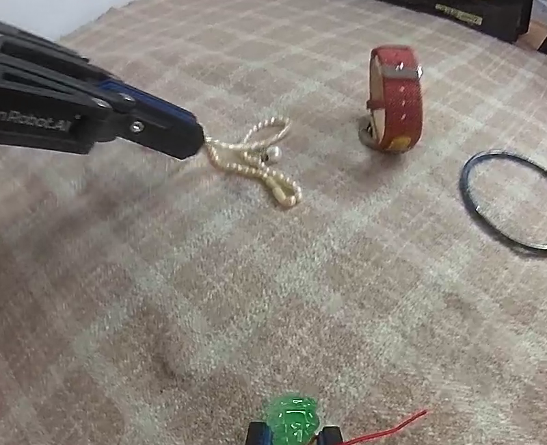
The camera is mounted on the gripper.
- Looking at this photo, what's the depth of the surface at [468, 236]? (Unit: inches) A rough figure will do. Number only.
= 7
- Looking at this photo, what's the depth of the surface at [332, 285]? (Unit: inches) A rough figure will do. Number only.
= 6
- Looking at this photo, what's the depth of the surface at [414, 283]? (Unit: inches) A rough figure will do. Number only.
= 6
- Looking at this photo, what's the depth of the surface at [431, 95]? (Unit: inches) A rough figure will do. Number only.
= 10
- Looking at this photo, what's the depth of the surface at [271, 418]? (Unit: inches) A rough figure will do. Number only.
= 4
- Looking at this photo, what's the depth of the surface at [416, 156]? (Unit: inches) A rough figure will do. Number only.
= 8
